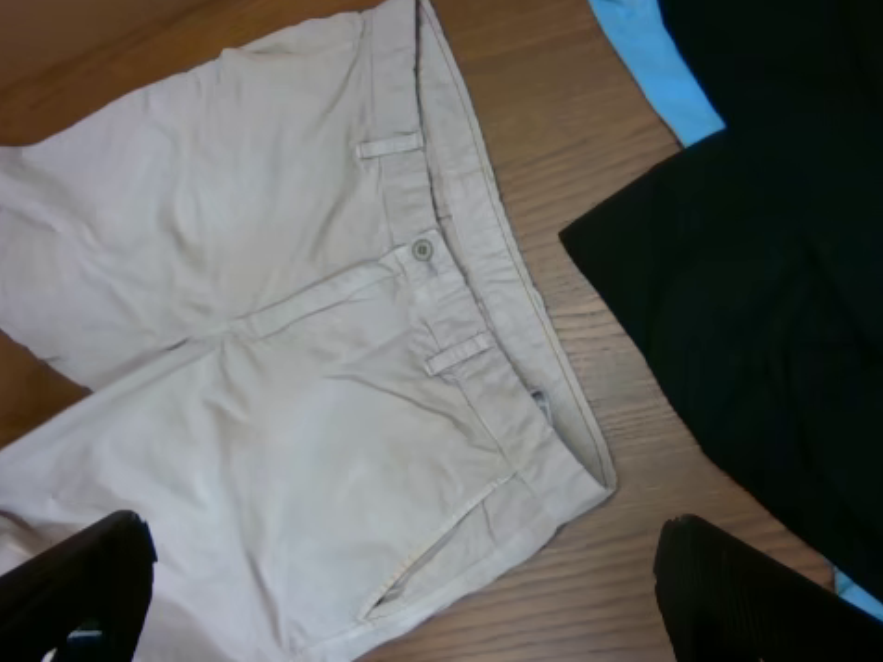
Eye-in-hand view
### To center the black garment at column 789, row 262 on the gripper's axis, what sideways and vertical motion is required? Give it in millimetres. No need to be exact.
right: 241, down: 48

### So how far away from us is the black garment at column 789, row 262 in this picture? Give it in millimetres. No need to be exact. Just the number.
375

